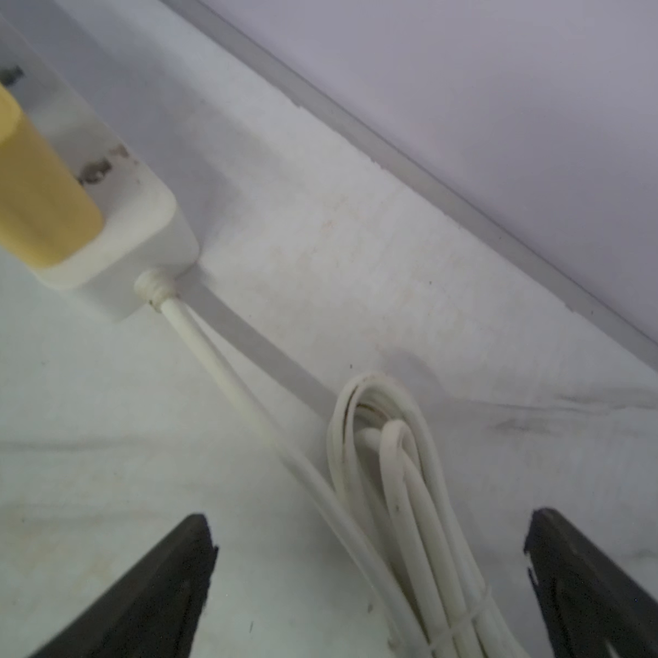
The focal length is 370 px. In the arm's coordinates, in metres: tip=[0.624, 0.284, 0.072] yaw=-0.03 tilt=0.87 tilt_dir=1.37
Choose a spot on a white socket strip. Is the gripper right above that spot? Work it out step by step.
White socket strip: at (128, 241)
Where the gripper would land: (346, 520)
Gap right in the picture ≈ -0.078 m
Gap up in the picture ≈ 0.078 m
Picture right, in the arm's axes = (cos(yaw), sin(yaw)) = (cos(-0.03), sin(-0.03)) = (1.000, -0.030)
Picture up, in the arm's axes = (-sin(yaw), cos(yaw)) = (0.030, 1.000)
Move = gap right × picture right + gap up × picture up = -0.078 × (1.000, -0.030) + 0.078 × (0.030, 1.000) = (-0.076, 0.080) m
Target = tip + move = (0.624, 0.284) + (-0.076, 0.080) = (0.548, 0.364) m
Distance to move = √((-0.076)² + 0.080²) = 0.110 m
Lined up (within 0.02 m)? 0.110 ≥ 0.02, so no
